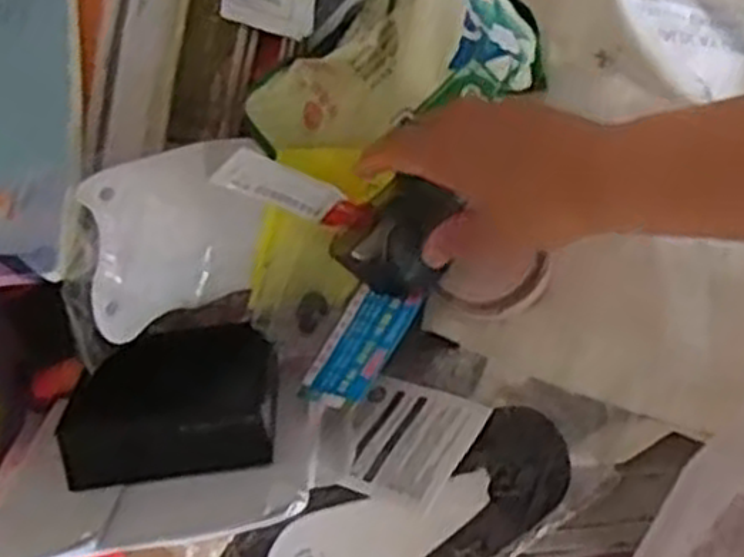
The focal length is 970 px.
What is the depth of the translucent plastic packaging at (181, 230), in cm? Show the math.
Edge pixels: (129, 161), (128, 342)
True size ~ 8.9 cm
Apparent size = sqrt((129 - 128)**2 + (342 - 161)**2) = 181 px
Distance = focal length * true size / apparent size = 970 * 8.9 / 181 = 47.7 cm
